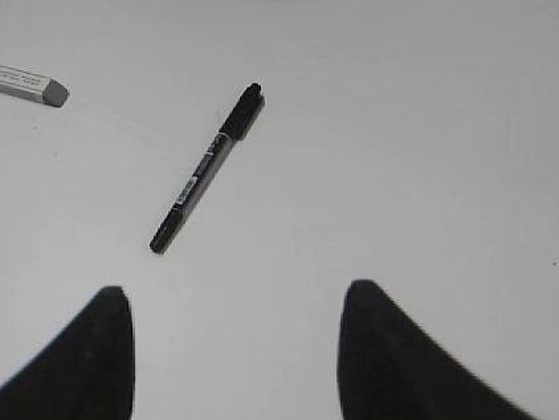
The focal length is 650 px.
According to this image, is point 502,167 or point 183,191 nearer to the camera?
point 183,191

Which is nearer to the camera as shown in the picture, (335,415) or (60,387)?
(60,387)

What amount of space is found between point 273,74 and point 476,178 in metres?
0.15

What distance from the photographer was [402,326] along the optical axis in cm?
10.1

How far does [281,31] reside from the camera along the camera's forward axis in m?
0.48

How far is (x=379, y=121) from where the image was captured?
1.453ft

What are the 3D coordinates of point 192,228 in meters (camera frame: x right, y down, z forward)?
(-0.053, 0.011, 0.393)

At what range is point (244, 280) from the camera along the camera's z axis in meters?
0.38

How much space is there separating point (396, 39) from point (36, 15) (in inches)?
10.51

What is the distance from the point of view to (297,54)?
0.47 m

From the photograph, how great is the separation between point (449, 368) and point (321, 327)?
0.915ft

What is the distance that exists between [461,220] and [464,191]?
2.2 cm

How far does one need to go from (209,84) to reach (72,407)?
15.30 inches

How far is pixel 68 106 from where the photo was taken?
434 mm

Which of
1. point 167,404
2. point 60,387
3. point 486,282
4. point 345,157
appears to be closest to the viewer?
point 60,387

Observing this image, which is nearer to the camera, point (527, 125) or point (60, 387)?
point (60, 387)

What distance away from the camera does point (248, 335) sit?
0.36 metres

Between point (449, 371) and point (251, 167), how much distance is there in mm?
335

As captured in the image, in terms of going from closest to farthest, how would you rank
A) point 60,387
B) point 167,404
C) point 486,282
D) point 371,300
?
point 60,387, point 371,300, point 167,404, point 486,282

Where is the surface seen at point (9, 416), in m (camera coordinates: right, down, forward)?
(-0.032, 0.024, 0.076)

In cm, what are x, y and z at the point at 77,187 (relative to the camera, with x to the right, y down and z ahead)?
(-12.7, -1.4, 40.2)

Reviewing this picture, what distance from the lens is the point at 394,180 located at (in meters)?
0.42

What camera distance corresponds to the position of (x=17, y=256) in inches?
14.83
